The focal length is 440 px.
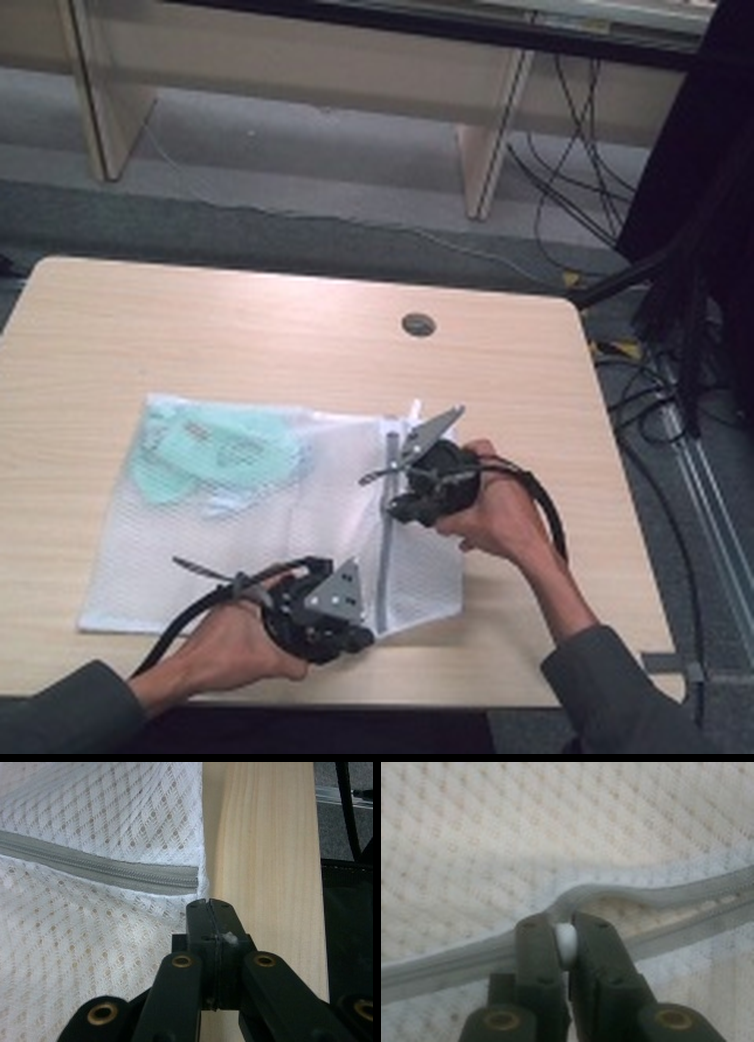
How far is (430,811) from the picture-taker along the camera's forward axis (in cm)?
14.1

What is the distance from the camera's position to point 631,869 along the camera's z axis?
14.5 centimetres

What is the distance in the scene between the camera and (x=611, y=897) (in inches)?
5.15

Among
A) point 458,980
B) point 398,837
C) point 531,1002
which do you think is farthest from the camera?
point 398,837

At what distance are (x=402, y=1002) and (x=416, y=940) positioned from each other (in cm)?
2.1

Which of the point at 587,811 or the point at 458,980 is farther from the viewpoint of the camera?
the point at 587,811

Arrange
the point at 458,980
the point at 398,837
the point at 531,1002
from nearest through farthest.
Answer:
the point at 531,1002 < the point at 458,980 < the point at 398,837

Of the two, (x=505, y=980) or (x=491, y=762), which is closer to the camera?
(x=505, y=980)

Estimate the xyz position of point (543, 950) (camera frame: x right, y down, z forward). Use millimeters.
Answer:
(-5, 10, 87)

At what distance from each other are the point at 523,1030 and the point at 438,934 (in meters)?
0.071

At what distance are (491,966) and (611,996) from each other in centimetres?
5.3

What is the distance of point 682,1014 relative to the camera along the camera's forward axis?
0.231ft

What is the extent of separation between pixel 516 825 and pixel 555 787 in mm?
19

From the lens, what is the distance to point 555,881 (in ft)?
0.450

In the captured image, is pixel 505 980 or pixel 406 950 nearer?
pixel 505 980

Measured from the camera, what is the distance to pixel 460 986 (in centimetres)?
11.8

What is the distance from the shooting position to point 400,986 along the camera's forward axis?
11.7cm

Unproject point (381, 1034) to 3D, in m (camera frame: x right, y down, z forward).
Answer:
(-0.049, 0.035, 0.109)

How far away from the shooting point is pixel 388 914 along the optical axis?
132 millimetres

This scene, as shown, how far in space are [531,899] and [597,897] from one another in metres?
0.021

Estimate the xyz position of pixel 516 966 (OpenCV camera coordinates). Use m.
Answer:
(-0.010, 0.012, 0.081)

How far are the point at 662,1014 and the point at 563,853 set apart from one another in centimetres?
8.4

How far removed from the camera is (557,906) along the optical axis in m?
0.129
